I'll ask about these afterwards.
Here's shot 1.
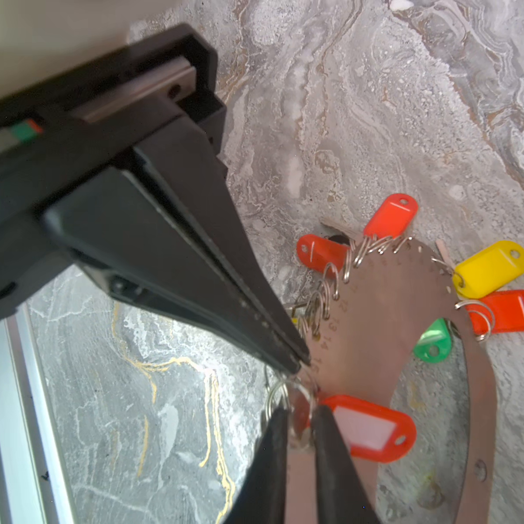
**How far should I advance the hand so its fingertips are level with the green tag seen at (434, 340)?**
5.7cm

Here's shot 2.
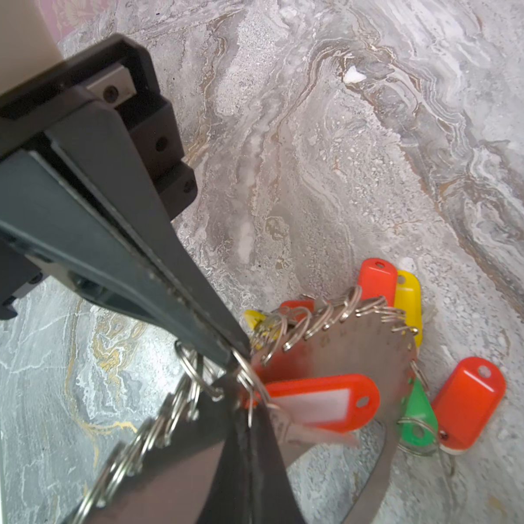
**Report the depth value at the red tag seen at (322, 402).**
9.5cm

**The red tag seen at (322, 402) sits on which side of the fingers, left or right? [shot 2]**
Right

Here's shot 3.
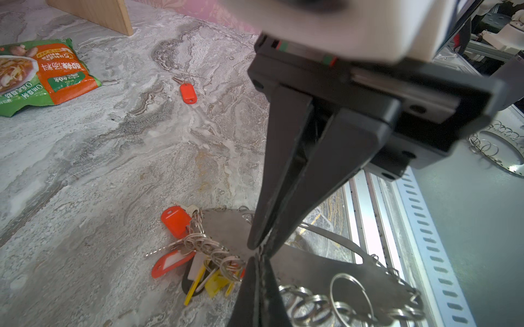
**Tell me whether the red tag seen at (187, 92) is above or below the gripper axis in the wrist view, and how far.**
4.4cm up

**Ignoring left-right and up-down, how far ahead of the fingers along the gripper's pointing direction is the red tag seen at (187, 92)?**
27.3cm

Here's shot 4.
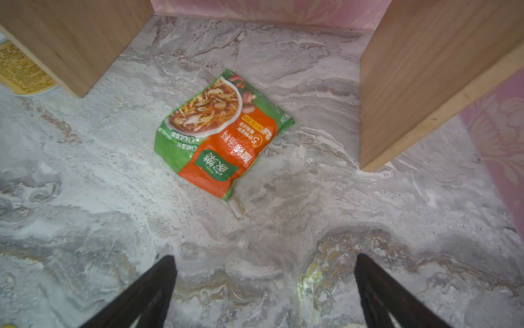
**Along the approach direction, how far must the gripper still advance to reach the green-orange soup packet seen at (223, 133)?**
14.5cm

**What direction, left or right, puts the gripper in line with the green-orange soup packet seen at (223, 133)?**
Left

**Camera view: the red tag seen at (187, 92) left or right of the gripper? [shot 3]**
Left

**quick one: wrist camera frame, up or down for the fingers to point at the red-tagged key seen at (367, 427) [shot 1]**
Down

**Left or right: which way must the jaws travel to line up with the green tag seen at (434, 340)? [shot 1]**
Right

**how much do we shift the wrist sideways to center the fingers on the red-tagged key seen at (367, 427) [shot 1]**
2.7cm right

